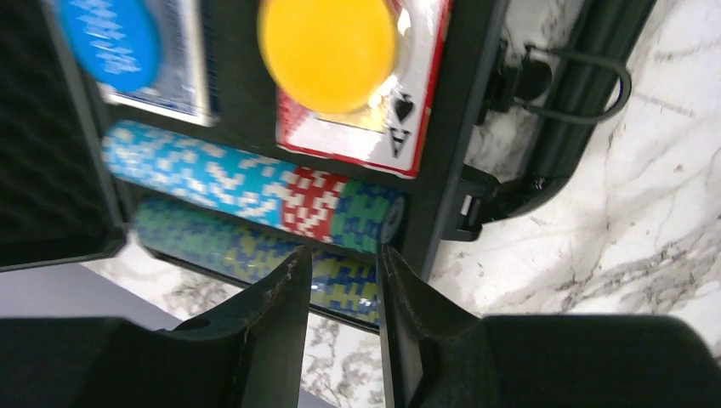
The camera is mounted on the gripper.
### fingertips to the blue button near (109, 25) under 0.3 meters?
yes

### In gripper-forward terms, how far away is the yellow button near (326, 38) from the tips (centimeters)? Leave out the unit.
4.6

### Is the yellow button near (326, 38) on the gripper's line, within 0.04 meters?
no

